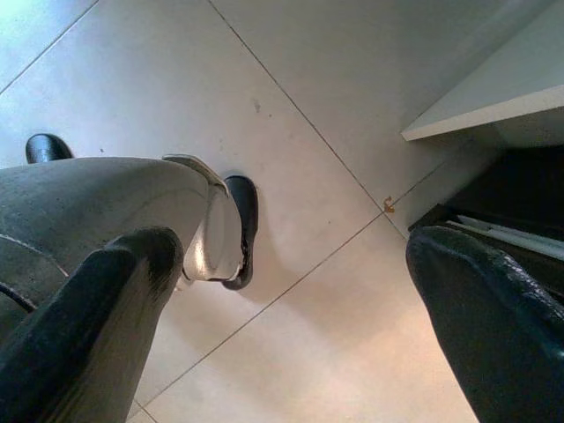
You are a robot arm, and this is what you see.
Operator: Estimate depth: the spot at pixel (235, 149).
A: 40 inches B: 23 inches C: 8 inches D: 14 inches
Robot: B: 23 inches
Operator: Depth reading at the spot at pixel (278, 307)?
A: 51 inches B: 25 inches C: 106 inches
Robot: B: 25 inches
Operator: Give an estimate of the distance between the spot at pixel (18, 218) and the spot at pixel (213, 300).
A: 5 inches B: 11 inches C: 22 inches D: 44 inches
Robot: C: 22 inches
